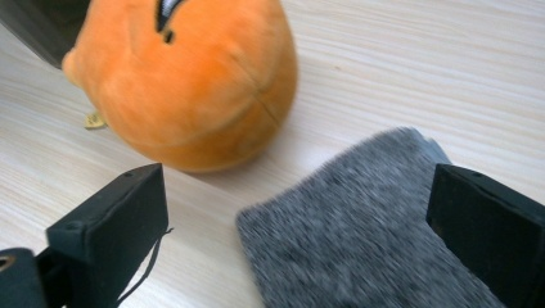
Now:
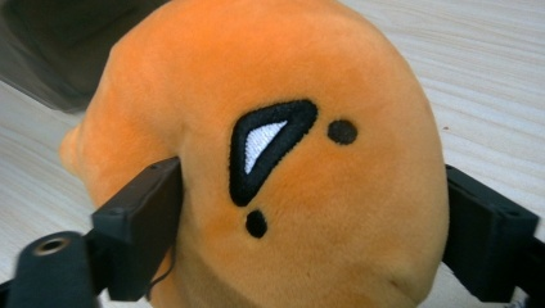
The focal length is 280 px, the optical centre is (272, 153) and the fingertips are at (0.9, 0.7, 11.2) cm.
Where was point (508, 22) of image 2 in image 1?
[384, 7]
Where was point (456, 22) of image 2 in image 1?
[351, 7]
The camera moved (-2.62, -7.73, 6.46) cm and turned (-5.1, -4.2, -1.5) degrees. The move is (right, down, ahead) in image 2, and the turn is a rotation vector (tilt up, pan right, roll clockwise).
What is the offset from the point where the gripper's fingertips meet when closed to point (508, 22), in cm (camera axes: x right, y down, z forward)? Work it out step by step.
Match in image 1: (384, 7)
Lens distortion: small
Corrected for the turn = (384, 7) rotated by (5.1, 4.2, 1.5) degrees = (420, -29)
Disparity in x = 420 − 508 = -88 px
Pixels from centre = 420 − 272 = 148 px
Depth = (focal length × move right − pixels from centre × move ahead) ÷ disparity = (280 × (-2.62) − 148 × 6.46) ÷ (-88) = (-733.6 − 956.08) ÷ (-88) = -1689.68 ÷ (-88) = 19.2 cm
Right of the camera ≈ 16.3 cm
Down from the camera ≈ -9.1 cm
Offset = (right, down, depth) − fingertips = (16.3, -9.1, 19.2) − (0.9, 0.7, 11.2) = (15.4, -9.8, 8.0) cm
Would closing now pinch that exact spot? no
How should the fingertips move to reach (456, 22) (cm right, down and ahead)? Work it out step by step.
Match in image 1: (351, 7)
Lens distortion: small
Corrected for the turn = (351, 7) rotated by (5.1, 4.2, 1.5) degrees = (383, -28)
Disparity in x = 383 − 456 = -73 px
Pixels from centre = 383 − 272 = 111 px
Depth = (focal length × move right − pixels from centre × move ahead) ÷ disparity = (280 × (-2.62) − 111 × 6.46) ÷ (-73) = (-733.6 − 717.06) ÷ (-73) = -1450.66 ÷ (-73) = 19.9 cm
Right of the camera ≈ 13.3 cm
Down from the camera ≈ -9.4 cm
Offset = (right, down, depth) − fingertips = (13.3, -9.4, 19.9) − (0.9, 0.7, 11.2) = (12.4, -10.1, 8.7) cm
Would closing now pinch that exact spot? no
